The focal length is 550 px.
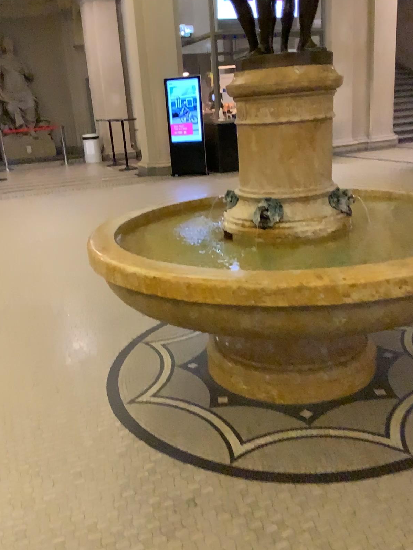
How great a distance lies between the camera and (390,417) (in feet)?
7.88

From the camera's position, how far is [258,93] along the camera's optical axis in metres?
2.37

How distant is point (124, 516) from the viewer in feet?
6.39

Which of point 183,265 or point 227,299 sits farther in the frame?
point 183,265

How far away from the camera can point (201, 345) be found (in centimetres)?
317

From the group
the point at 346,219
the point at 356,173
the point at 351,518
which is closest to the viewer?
the point at 351,518

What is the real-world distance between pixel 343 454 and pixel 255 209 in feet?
3.72

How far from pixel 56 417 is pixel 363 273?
1611 millimetres

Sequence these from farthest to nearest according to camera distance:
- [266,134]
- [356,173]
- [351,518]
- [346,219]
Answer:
[356,173]
[346,219]
[266,134]
[351,518]

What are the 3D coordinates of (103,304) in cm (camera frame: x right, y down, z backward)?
(-75, 22, -398)

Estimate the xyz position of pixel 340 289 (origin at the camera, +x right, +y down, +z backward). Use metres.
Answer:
(0.45, 0.05, -1.84)

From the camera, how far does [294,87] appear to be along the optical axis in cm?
235

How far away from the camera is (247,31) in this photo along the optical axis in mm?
2467

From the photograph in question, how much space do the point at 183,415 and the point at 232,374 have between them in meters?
0.32

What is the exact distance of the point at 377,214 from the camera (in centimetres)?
302

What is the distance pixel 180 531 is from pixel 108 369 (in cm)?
105

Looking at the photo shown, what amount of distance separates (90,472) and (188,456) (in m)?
0.40

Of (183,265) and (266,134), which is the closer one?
(183,265)

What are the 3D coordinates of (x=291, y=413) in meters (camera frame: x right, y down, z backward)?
(0.39, 0.63, -2.50)

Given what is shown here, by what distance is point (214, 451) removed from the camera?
7.44 ft

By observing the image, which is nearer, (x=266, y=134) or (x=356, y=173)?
(x=266, y=134)

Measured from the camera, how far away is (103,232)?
2.67 m

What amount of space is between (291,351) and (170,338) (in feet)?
2.77
